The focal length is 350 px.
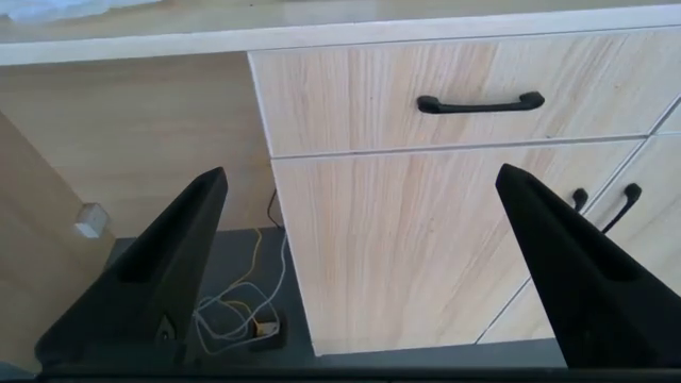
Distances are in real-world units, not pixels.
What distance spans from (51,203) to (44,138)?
19.9 cm

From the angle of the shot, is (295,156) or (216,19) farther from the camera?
(295,156)

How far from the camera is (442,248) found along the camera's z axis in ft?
2.16

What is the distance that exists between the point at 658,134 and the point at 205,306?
3.955 feet

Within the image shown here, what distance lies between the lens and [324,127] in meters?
0.40

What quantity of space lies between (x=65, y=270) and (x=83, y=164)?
34.2cm

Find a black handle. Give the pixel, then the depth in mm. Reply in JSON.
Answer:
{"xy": [479, 107], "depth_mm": 377}

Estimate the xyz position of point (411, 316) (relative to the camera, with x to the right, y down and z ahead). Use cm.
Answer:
(18.5, 32.4, 88.0)

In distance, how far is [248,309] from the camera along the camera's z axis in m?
1.15

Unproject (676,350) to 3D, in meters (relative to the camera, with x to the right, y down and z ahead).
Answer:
(0.059, 0.029, 0.061)

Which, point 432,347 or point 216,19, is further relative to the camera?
point 432,347

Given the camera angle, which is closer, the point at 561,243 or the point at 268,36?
the point at 561,243

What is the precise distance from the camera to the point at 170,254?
82mm

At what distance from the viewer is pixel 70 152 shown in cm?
100.9

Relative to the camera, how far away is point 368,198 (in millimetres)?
517

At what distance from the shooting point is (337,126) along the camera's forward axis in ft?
1.30

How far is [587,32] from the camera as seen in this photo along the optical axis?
337mm

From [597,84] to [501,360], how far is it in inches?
34.48
